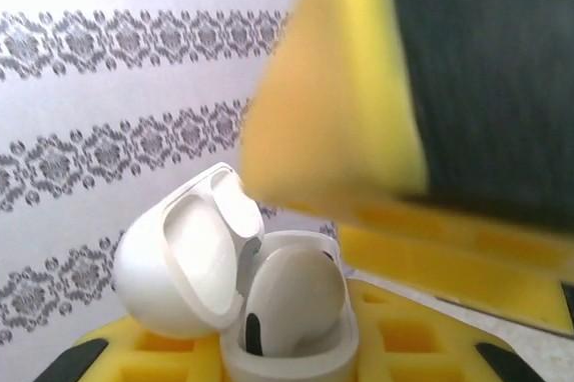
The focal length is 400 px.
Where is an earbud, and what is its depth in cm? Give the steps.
Location: (296, 302)
Edge pixels: (247, 296), (340, 309)
Apparent size = √((340 - 247)² + (309 - 296)²) = 94 px
Real size ≈ 1.5 cm
Depth = focal length × real size / apparent size = 400 × 1.5 / 94 = 6.4 cm
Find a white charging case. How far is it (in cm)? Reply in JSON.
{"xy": [188, 258], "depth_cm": 5.9}
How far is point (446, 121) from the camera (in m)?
0.032
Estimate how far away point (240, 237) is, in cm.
8.2
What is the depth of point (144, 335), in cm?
6.3
